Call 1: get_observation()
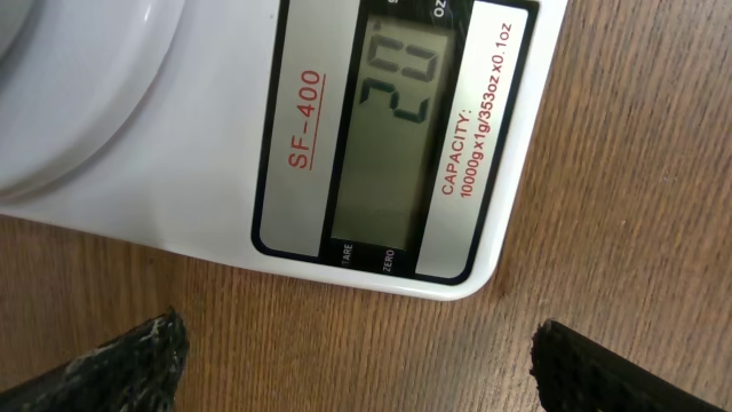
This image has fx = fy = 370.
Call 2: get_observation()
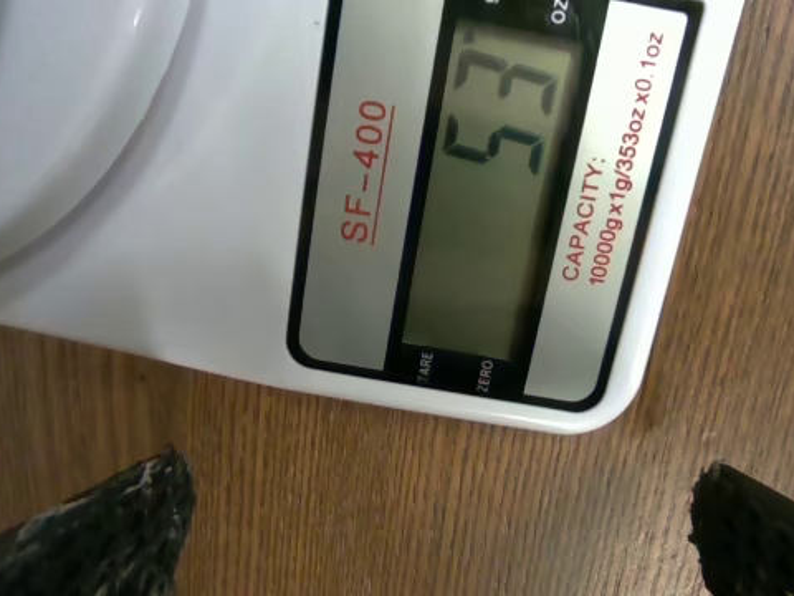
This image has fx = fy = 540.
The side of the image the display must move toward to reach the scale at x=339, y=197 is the left.
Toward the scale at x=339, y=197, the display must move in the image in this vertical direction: down.
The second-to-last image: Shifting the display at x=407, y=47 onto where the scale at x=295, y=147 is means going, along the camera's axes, 1 inch left, 1 inch down and 0 inches forward.
